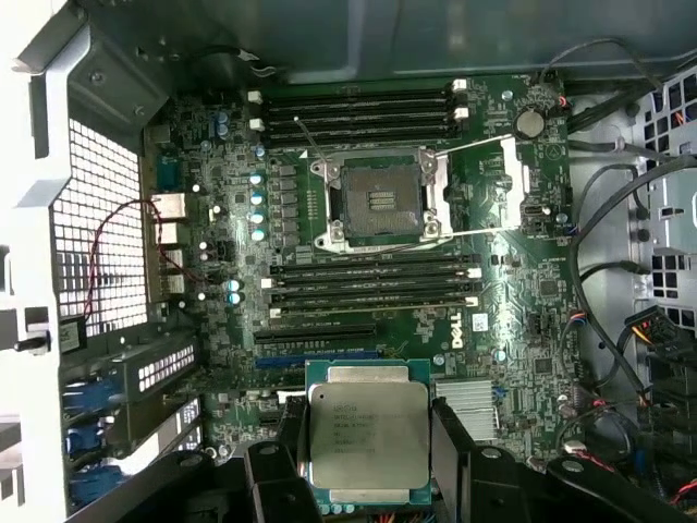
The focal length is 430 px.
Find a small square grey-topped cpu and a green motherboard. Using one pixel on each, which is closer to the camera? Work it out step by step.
Small square grey-topped cpu: at (368, 424), depth ≈ 15.2 cm
Green motherboard: at (325, 262), depth ≈ 32.4 cm
Compare the depths: 15.2 < 32.4
Answer: small square grey-topped cpu
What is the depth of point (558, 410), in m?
0.322
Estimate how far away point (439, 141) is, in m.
0.324
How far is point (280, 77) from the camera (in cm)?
31.7
